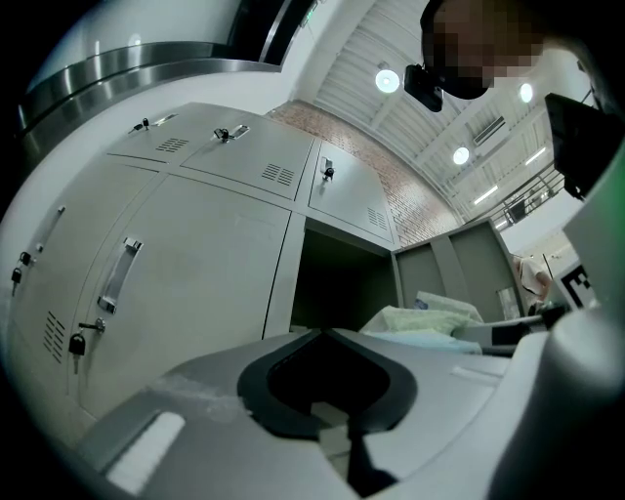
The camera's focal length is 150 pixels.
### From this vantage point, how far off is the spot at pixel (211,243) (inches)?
7.1 in from the camera.

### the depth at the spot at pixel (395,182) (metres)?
The depth is 1.781 m.

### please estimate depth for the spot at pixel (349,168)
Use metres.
0.446 m or so.

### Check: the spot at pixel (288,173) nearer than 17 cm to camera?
no

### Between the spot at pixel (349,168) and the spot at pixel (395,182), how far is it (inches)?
It's about 71.3 in.

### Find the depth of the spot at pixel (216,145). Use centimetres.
Maybe 25.2 cm.

